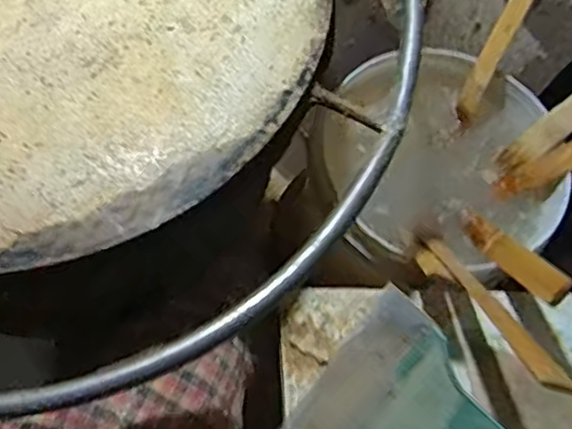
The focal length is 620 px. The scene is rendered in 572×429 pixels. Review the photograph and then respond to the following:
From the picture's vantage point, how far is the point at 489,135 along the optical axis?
2.763 feet

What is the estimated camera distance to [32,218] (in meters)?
0.47

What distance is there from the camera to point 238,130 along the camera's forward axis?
52.9cm

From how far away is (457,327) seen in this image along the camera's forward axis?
27.66 inches

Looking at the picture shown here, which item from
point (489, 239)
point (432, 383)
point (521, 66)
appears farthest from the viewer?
point (521, 66)

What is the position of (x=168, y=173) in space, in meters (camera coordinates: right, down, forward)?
(-0.098, -0.035, 0.500)

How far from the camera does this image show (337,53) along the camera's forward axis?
109.4 cm

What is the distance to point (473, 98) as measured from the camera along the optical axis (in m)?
0.82

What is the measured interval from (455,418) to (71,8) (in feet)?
1.50

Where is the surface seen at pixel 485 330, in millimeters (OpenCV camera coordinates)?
(195, 114, 696)

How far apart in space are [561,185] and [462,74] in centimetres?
17.9

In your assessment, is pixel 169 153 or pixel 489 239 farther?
pixel 489 239

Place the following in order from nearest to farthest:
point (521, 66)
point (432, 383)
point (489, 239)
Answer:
point (432, 383) < point (489, 239) < point (521, 66)

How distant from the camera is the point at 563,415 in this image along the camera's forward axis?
0.66 meters

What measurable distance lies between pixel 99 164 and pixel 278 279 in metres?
0.17

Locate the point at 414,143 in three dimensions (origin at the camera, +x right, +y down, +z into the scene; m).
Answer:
(0.154, -0.093, 0.817)

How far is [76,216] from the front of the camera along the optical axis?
1.563 feet

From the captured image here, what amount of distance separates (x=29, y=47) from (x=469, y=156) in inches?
21.76

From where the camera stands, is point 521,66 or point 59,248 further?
point 521,66

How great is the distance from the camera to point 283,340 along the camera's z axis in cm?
65.5

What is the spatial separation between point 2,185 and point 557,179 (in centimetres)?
61.2

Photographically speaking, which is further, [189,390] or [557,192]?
[557,192]

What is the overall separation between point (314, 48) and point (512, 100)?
0.37 meters
